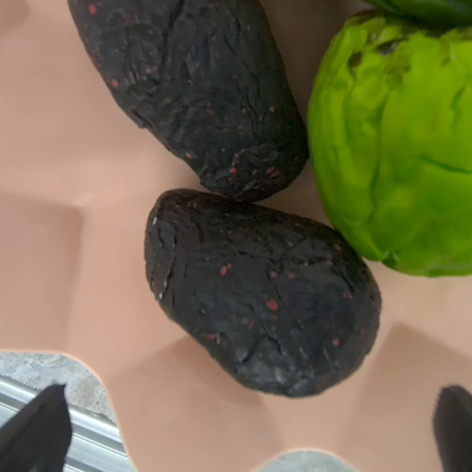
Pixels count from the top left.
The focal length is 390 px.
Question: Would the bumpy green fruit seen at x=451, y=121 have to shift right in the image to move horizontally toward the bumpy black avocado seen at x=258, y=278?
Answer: no

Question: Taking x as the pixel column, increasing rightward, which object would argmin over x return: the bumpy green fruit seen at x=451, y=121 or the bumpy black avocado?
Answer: the bumpy black avocado

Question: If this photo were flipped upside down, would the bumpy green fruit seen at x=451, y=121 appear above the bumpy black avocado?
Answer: no

